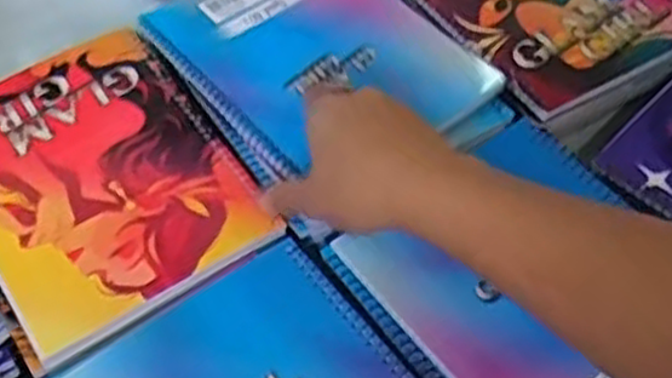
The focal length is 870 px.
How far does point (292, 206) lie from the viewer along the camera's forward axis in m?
0.465

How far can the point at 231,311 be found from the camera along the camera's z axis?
1.473ft

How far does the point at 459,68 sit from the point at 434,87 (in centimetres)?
2.2

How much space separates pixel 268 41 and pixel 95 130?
12.5 centimetres

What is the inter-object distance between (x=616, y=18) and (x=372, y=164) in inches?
10.07

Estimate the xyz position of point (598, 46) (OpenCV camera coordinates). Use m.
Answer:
(0.168, -0.091, 0.555)

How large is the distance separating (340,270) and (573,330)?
0.540 ft

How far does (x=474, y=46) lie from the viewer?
21.71 inches

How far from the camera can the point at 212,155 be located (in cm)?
51.5

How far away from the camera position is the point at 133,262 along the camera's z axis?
18.39 inches

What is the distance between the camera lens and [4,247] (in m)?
0.472

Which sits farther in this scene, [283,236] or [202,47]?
[202,47]

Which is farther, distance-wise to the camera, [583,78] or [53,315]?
[583,78]

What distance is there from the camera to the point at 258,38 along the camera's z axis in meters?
0.566

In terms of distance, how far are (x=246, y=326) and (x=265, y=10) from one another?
0.233 meters

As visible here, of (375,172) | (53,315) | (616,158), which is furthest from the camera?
(616,158)

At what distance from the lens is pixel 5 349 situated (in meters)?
0.441

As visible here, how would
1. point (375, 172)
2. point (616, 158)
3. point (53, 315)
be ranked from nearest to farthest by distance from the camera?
point (375, 172) → point (53, 315) → point (616, 158)

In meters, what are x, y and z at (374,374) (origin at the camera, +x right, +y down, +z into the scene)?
(0.019, 0.092, 0.429)

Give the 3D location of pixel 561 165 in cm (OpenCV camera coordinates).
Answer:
(12.8, -1.3, 49.6)

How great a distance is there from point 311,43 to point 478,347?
0.757 feet

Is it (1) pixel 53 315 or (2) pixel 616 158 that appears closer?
(1) pixel 53 315

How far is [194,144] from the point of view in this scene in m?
0.520
